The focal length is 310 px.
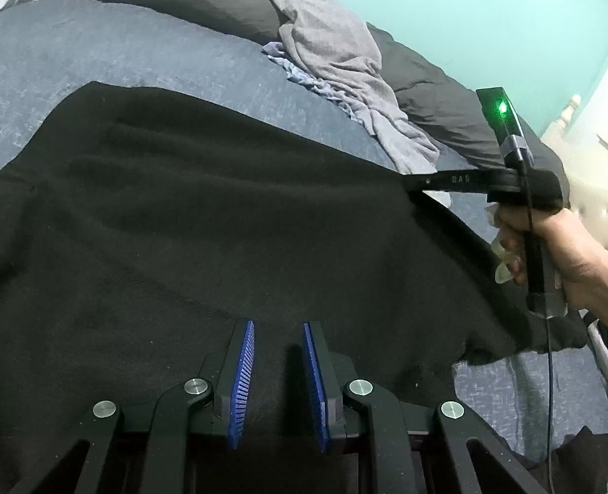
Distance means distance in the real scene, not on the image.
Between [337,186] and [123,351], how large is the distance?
18.4cm

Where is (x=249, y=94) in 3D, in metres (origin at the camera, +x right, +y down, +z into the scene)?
(-0.071, -0.207, 0.372)

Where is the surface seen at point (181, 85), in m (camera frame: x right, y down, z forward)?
(-0.144, -0.197, 0.311)

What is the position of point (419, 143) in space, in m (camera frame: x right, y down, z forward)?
(0.240, -0.211, 0.569)

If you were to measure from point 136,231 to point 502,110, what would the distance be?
0.978 feet

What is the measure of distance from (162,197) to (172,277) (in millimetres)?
49

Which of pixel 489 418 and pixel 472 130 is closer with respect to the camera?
pixel 489 418

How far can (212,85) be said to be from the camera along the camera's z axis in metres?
0.345

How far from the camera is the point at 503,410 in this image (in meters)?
0.223

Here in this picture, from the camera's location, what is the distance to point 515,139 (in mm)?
208

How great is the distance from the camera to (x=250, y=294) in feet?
0.496

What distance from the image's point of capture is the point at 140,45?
36.2 cm

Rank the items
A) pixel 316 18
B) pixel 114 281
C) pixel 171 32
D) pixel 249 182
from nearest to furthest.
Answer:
pixel 114 281
pixel 249 182
pixel 171 32
pixel 316 18

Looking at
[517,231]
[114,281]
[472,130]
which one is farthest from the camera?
[472,130]

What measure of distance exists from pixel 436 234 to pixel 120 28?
62.3 cm

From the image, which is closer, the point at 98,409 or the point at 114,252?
the point at 98,409

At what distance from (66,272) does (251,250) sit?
0.099m

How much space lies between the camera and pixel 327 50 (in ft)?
1.848

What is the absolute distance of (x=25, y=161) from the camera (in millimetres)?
123

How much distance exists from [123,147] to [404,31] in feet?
3.550

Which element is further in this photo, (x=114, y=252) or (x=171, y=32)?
(x=171, y=32)

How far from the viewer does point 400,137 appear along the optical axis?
0.532m

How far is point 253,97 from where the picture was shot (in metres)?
0.371
